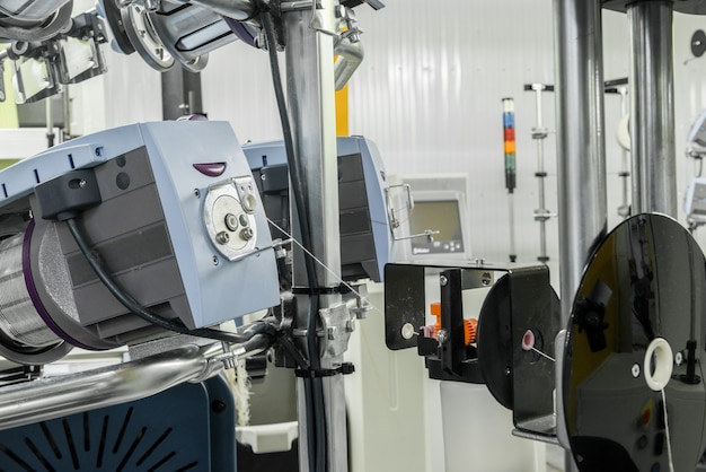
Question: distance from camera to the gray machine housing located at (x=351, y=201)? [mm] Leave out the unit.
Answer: 1729

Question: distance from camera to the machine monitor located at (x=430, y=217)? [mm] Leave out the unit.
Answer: 4260

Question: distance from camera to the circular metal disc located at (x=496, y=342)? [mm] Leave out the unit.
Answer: 1372

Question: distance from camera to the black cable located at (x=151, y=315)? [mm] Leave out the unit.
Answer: 1293

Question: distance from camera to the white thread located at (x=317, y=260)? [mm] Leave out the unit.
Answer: 1441

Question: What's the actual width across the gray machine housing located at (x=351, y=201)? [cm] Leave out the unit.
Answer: 18.2

